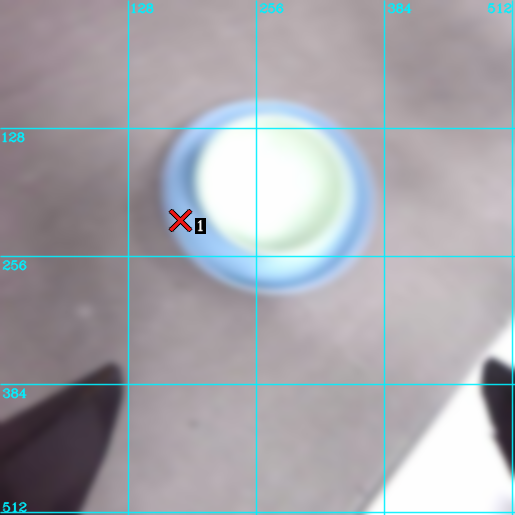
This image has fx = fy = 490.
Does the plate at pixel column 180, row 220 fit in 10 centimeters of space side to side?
No
